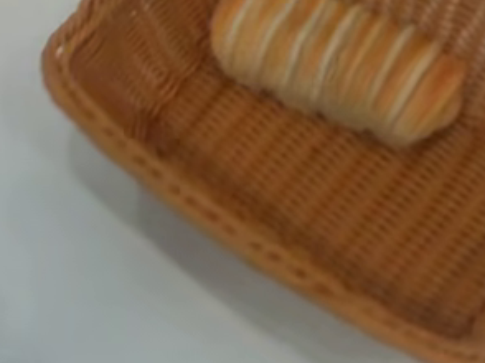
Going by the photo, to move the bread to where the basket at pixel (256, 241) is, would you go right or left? Left.
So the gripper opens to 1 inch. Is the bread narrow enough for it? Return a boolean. False
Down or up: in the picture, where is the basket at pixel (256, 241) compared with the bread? Down.
